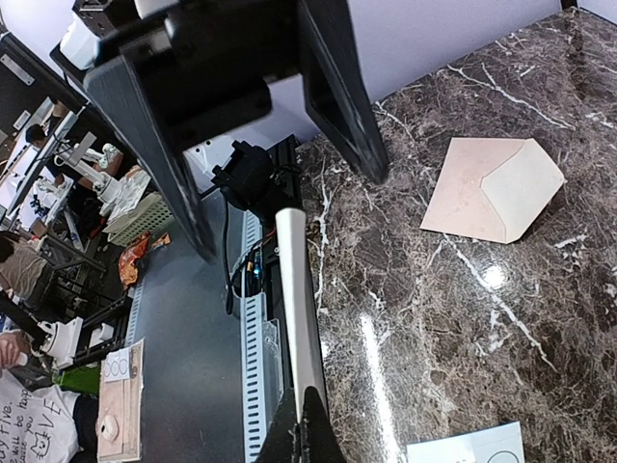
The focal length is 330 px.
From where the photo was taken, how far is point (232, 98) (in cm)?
14.4

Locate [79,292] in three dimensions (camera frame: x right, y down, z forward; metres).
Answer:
(-1.951, 0.535, 2.456)

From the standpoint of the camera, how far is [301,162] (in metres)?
0.623

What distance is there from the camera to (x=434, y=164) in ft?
1.423

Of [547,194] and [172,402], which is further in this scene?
[172,402]

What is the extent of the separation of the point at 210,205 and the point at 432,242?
0.517m

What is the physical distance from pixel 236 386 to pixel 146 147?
40.8 cm

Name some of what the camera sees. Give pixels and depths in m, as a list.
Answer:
- letter [467,191]: 0.379 m

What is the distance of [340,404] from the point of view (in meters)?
0.333

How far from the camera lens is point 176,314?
1.952ft

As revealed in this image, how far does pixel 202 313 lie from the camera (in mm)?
551

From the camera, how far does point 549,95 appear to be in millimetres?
363

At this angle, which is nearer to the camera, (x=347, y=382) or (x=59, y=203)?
(x=347, y=382)

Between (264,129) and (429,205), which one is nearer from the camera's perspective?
(429,205)

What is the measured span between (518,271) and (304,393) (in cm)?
31.1

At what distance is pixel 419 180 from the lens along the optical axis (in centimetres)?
43.5

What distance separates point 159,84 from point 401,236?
352mm

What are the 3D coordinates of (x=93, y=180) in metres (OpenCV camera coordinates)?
(-0.824, -0.206, 1.133)
